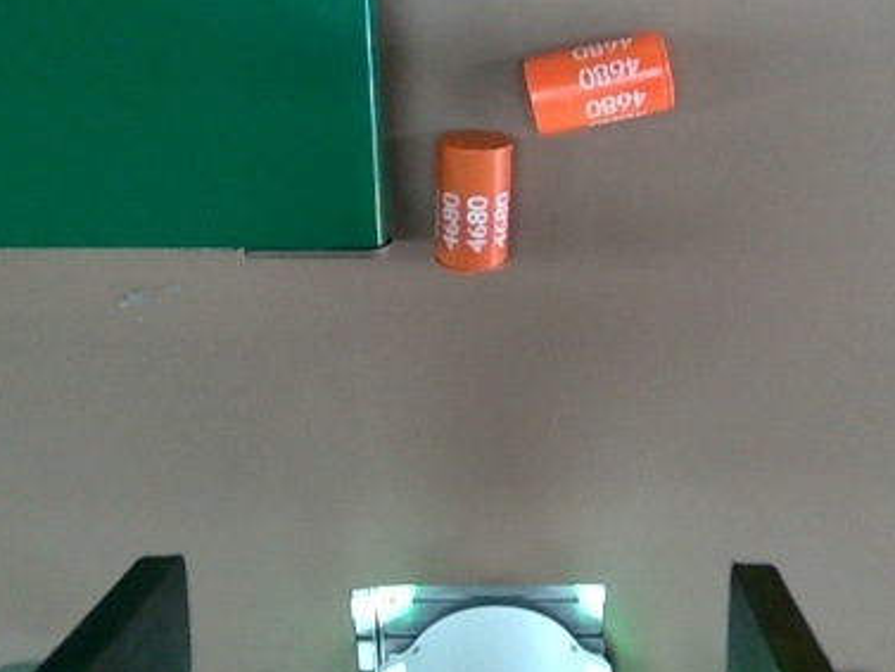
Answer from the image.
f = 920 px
Let me know the depth of the orange cylinder at [471, 229]. Report lengths in cm.
55.2 cm
So if I just push forward from here, do I pass within 1 cm of the orange cylinder at [471, 229]?
no
